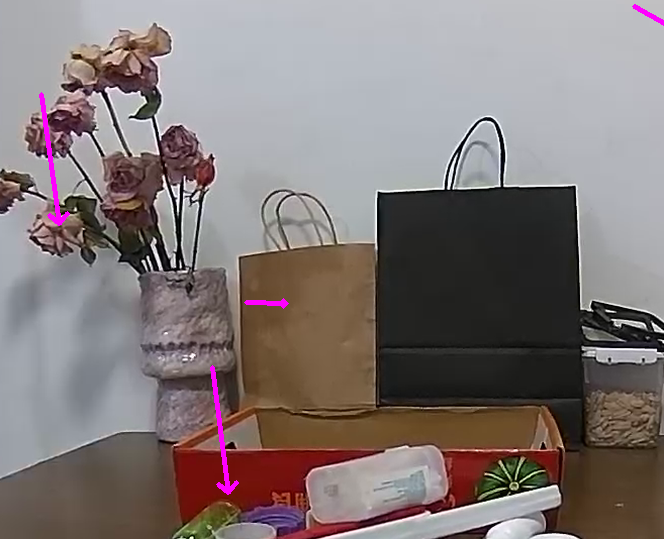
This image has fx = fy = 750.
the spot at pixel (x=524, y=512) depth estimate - 51.9 cm
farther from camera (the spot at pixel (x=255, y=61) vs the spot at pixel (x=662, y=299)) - the spot at pixel (x=255, y=61)
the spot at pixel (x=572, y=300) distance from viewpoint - 87.3 cm
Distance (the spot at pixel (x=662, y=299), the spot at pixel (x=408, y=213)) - 36.1 cm
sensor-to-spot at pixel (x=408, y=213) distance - 94.2 cm
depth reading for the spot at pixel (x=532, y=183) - 99.8 cm
